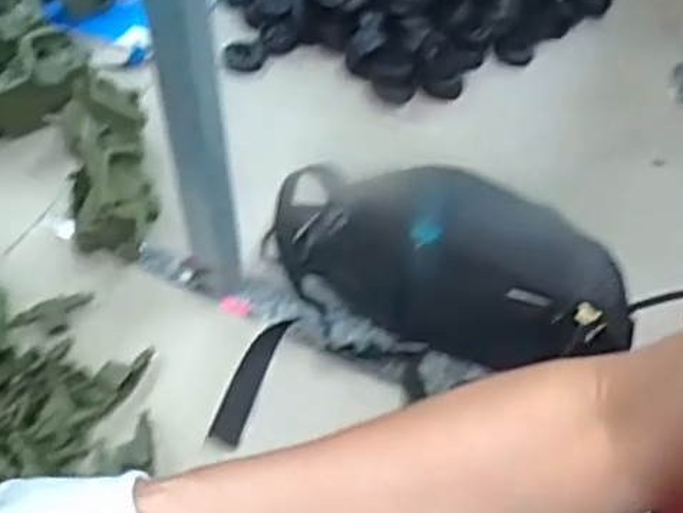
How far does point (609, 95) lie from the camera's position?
2.845ft

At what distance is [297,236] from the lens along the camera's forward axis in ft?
2.25

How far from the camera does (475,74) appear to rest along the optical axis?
86.7 centimetres

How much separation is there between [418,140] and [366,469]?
493mm

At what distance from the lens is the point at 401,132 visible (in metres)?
0.82

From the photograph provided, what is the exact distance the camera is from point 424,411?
38.4 centimetres

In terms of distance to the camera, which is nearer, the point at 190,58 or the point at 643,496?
the point at 643,496

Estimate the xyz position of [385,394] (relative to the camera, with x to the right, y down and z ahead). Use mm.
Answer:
(34, 108, 659)

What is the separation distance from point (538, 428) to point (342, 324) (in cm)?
32.0

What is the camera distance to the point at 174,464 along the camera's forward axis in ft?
2.00

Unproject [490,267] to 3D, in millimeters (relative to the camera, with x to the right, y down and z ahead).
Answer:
(111, 9, 634)

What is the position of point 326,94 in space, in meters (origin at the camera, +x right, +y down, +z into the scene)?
(-0.015, -0.164, 0.844)

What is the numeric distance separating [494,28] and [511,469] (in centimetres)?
61.8

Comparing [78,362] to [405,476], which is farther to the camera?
[78,362]

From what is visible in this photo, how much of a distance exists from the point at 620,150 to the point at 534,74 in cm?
12.8

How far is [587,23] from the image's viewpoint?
0.92 m

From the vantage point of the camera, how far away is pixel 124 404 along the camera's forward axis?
24.61 inches

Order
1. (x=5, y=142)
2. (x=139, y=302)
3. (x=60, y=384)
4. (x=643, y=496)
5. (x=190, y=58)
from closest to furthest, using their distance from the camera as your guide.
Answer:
(x=643, y=496)
(x=190, y=58)
(x=60, y=384)
(x=139, y=302)
(x=5, y=142)

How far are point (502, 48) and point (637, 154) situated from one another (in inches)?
7.15

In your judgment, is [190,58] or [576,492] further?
[190,58]

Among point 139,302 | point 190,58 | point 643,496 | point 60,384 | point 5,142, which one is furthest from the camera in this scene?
point 5,142

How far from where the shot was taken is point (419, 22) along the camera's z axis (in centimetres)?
84.5

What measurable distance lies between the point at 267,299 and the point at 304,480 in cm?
33.9
